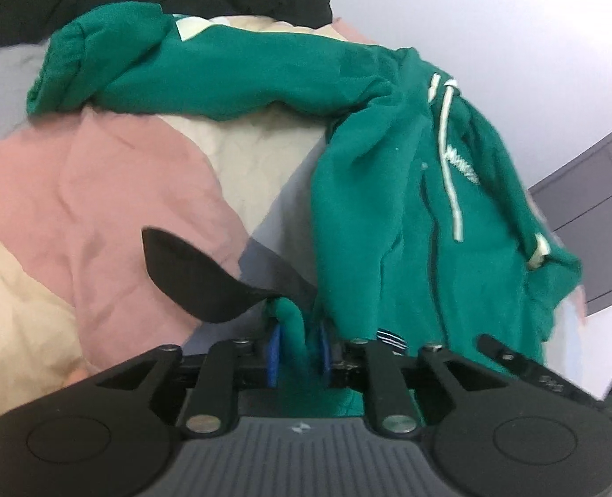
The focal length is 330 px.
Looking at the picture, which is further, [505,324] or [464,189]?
[464,189]

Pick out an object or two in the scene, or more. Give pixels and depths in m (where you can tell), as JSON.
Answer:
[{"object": "green zip-up hoodie", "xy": [392, 201]}, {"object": "patchwork bedspread", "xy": [104, 191], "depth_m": 0.208}]

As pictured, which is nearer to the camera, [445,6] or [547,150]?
[445,6]

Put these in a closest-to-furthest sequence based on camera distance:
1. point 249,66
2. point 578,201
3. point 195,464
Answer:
point 195,464, point 249,66, point 578,201

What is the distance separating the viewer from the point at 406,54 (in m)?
0.55

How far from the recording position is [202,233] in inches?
9.49

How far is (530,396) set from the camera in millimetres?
61

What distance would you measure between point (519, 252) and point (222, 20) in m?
0.61

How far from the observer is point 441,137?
0.53 meters

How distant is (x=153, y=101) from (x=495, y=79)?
1723 millimetres

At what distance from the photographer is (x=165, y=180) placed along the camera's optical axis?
240mm

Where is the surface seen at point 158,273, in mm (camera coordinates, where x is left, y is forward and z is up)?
(89, 189, -15)

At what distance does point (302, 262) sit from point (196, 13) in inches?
13.79

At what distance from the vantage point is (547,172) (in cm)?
161.0

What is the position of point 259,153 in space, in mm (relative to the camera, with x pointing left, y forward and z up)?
(47, 332, 98)

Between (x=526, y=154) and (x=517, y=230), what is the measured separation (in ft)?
4.87

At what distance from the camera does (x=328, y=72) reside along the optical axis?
0.34m

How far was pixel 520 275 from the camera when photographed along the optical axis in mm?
484
